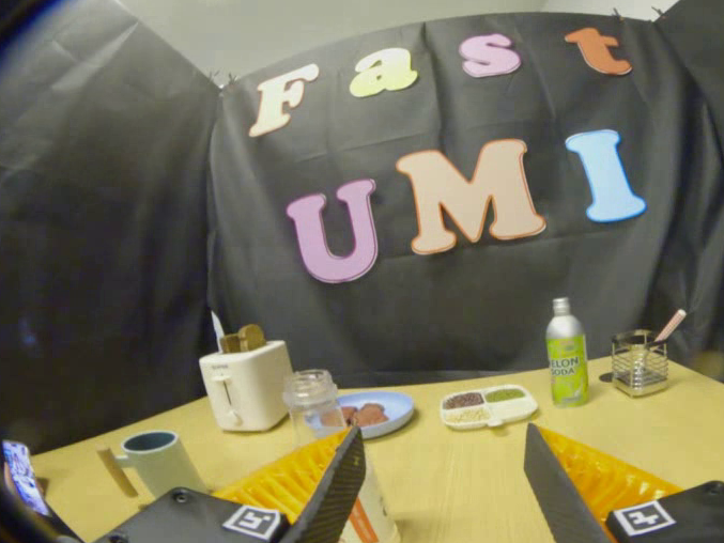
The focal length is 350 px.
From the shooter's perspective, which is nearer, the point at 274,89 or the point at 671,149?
the point at 671,149

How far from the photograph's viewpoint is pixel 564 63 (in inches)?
31.63

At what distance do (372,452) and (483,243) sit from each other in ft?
2.142

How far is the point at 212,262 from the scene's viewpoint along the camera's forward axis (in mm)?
1307

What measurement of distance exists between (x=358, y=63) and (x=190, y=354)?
135.7 centimetres

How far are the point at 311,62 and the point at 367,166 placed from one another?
2.454 ft

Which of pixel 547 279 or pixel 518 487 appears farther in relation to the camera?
pixel 547 279

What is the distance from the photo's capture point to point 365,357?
104.4 centimetres

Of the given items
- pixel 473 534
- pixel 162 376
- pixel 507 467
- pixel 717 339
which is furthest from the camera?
pixel 162 376

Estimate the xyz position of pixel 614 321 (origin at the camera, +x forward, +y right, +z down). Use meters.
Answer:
(0.685, 0.606, 0.135)

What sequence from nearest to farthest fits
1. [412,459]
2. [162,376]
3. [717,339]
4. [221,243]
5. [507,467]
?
[507,467] < [412,459] < [717,339] < [162,376] < [221,243]

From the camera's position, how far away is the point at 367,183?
3.423ft

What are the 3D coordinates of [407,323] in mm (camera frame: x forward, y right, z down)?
(967, 126, 166)

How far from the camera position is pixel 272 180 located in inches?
48.10

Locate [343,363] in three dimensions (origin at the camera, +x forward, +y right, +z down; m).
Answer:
(1.053, -0.065, 0.322)

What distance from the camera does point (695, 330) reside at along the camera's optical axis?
555 mm

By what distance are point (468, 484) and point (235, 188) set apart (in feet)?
4.342

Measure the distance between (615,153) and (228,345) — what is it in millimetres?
1098

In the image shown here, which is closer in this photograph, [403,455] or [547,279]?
[403,455]

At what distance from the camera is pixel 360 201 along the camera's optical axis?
41.24 inches

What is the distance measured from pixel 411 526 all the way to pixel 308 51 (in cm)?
179.4

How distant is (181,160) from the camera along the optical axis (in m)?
1.259

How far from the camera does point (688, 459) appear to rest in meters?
0.188
